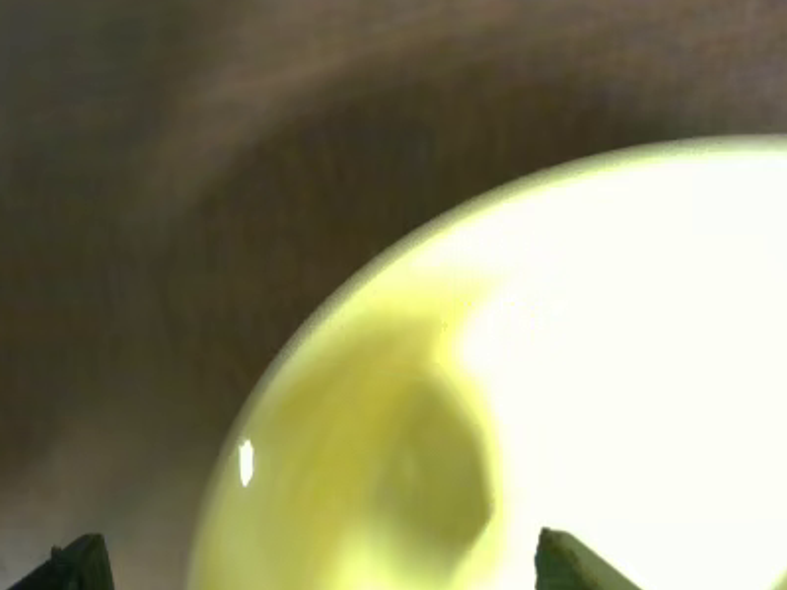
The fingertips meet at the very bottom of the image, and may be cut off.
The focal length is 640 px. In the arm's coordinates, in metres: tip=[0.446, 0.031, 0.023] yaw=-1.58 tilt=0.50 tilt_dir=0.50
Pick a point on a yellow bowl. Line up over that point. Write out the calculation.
Yellow bowl: at (626, 364)
Spot straight below the gripper: (343, 520)
Gap right in the image ~ 0.049 m
Gap up in the image ~ 0.030 m
Image right, in the arm's axes = (cos(yaw), sin(yaw)) = (cos(-1.58), sin(-1.58)) = (-0.009, -1.000)
Image up, in the arm's axes = (-sin(yaw), cos(yaw)) = (1.000, -0.009)
Move = gap right * image right + gap up * image up = 0.049 * (-0.009, -1.000) + 0.030 * (1.000, -0.009) = (0.030, -0.049) m
Target = tip + move = (0.446, 0.031) + (0.030, -0.049) = (0.476, -0.018) m
Distance to move = sqrt(0.030**2 + (-0.049)**2) = 0.057 m
Lined up before the move (within 0.02 m)? 0.057 >= 0.02, so no
